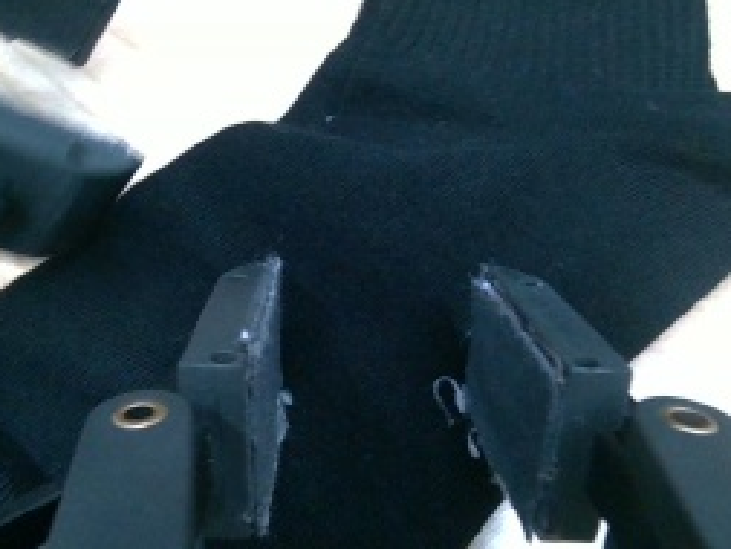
(1) What's the camera's distance to pixel <310, 307>?
Solution: 10.5 cm
(2) Is pixel <261, 457> more distant from the camera than 20 cm? (Y/N)
Solution: N
(3) What distance separates pixel <715, 255> from the camera?
Solution: 11.4 cm
